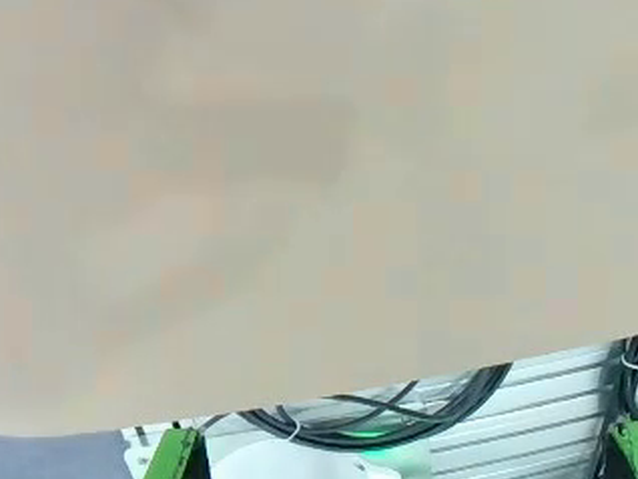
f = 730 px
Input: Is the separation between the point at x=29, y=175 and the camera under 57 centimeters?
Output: Yes
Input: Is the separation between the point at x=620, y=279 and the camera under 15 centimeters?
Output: No
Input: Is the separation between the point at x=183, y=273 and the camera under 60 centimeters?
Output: Yes
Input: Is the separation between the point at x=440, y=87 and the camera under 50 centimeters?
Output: Yes
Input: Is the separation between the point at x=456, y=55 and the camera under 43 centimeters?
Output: Yes
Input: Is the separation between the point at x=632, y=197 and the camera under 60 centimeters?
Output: Yes
